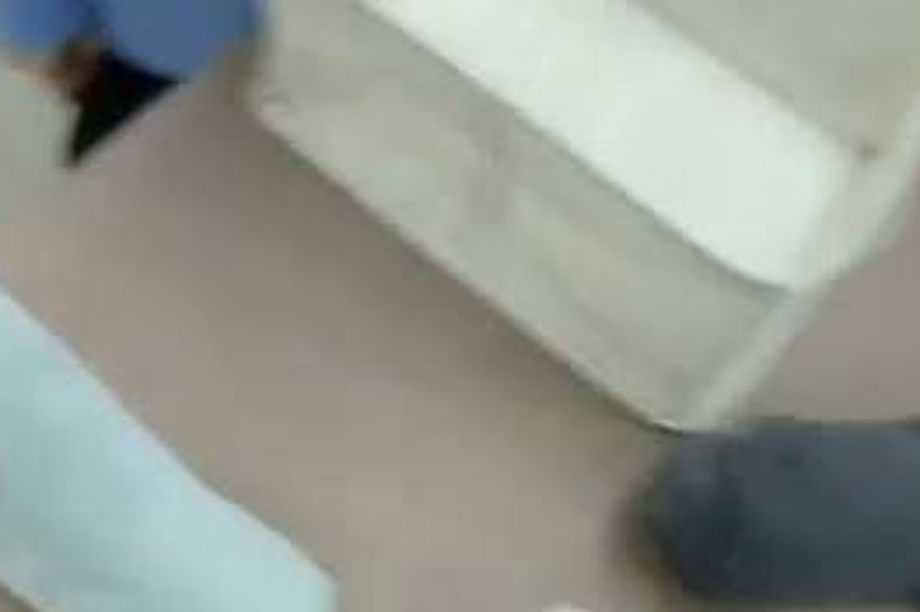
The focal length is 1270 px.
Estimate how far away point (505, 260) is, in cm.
56.5
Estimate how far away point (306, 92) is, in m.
0.583
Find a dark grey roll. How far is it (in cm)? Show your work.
Position in the image: (778, 508)
Edges: (864, 424), (864, 599)
Apparent span = 599 − 424 = 175 px
True span ≈ 7.5 cm
Distance from the camera = focal length × true span ÷ apparent span = 1270 × 7.5 ÷ 175 = 54.4 cm
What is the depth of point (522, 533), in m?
0.554
